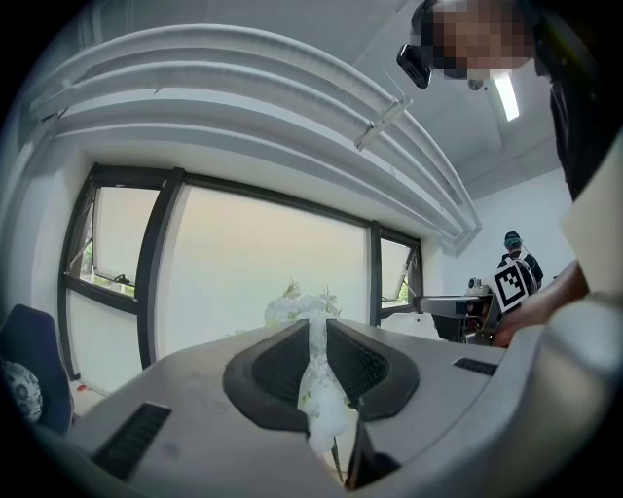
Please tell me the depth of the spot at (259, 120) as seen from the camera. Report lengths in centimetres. The spot at (259, 120) appears at a camera distance of 62.1 cm.
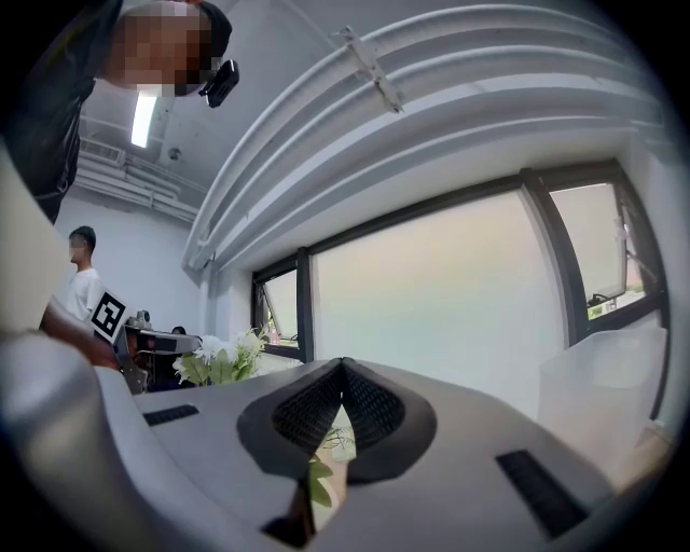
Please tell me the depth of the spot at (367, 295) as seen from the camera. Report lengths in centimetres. The spot at (367, 295) appears at a camera distance of 104.0 cm.
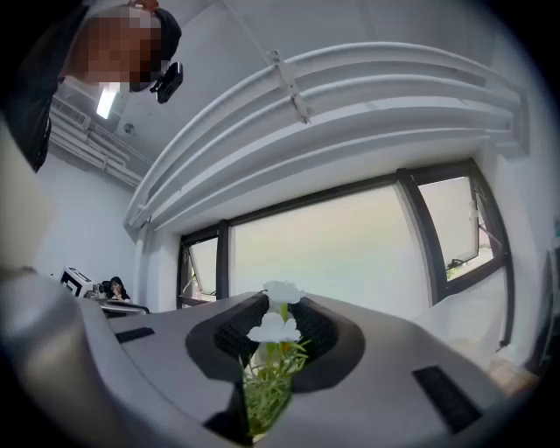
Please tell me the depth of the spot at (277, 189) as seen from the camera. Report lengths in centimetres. The spot at (277, 189) appears at a camera distance of 90.8 cm.
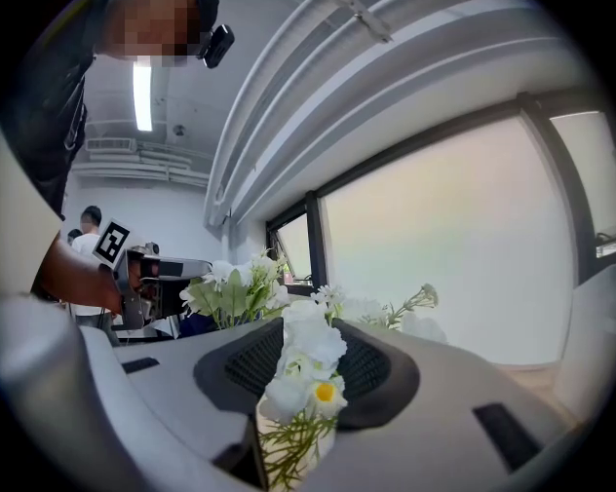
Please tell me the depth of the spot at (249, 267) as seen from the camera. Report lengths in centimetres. The spot at (249, 267) appears at a camera distance of 20.9 cm.
